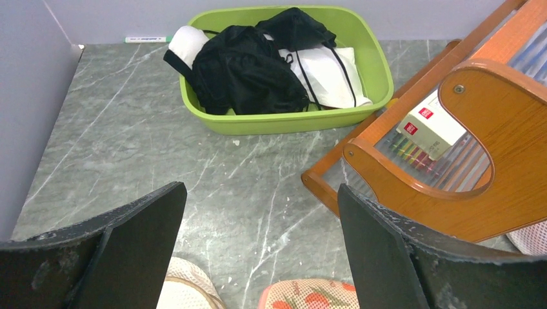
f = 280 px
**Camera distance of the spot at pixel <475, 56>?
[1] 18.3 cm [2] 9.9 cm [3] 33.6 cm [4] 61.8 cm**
[1]

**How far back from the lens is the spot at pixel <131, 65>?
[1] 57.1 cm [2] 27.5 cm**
[1]

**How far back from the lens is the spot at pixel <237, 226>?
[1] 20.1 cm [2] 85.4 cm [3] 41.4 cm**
[3]

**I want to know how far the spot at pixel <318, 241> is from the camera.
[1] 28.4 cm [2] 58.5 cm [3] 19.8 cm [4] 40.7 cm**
[4]

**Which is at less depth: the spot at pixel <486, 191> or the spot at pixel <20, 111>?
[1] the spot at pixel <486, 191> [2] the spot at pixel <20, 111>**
[1]

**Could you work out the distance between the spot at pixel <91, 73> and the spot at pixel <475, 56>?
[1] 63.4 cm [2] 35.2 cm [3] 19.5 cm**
[1]

